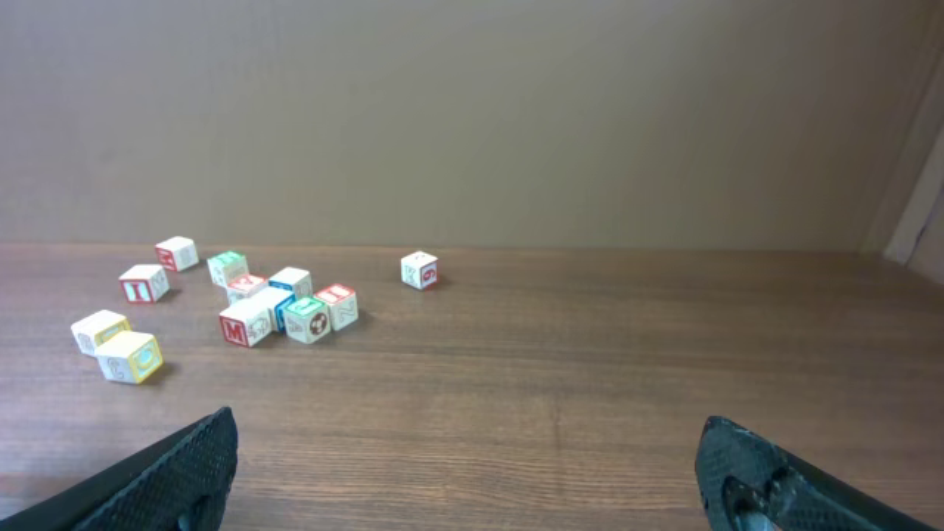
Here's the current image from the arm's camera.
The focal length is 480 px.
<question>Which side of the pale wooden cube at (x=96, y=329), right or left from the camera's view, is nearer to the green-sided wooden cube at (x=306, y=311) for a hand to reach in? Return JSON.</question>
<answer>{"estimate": "right"}</answer>
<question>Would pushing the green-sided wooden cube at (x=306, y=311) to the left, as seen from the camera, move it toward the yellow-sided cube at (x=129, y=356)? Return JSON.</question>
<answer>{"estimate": "yes"}</answer>
